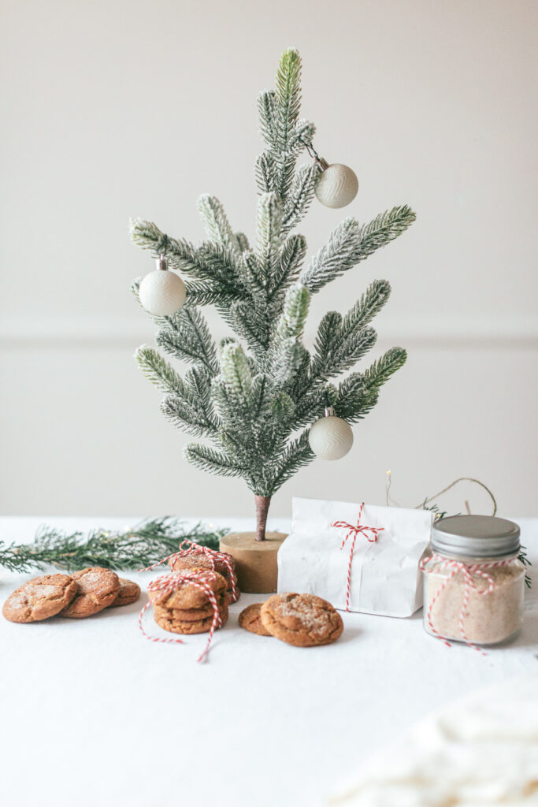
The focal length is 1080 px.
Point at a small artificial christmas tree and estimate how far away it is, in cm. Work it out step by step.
Position in the image: (269, 315)
Edges: (257, 537), (297, 53)
Size in the image = √((297 - 257)² + (537 - 53)²) = 486 px
Physical size ≈ 45.5 cm
Depth = focal length × physical size / size in the image = 1080 × 45.5 / 486 = 101.1 cm
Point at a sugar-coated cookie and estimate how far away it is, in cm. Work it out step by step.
Position in the image: (301, 619)
Edges: (260, 610), (343, 629)
Size in the image = √((343 - 260)² + (629 - 610)²) = 85 px
Physical size ≈ 7.2 cm
Depth = focal length × physical size / size in the image = 1080 × 7.2 / 85 = 91.5 cm
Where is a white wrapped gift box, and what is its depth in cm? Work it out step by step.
Position in the image: (369, 560)
Edges: (281, 545), (417, 565)
Size in the image = √((417 - 281)² + (565 - 545)²) = 137 px
Physical size ≈ 12.4 cm
Depth = focal length × physical size / size in the image = 1080 × 12.4 / 137 = 97.8 cm
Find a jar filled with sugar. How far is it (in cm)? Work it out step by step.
Position in the image: (473, 580)
Edges: (472, 645), (475, 515)
Size in the image = √((475 - 472)² + (645 - 515)²) = 130 px
Physical size ≈ 10.7 cm
Depth = focal length × physical size / size in the image = 1080 × 10.7 / 130 = 88.9 cm
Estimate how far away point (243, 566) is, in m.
1.02
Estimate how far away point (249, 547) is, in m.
1.02
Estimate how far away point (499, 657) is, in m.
0.88
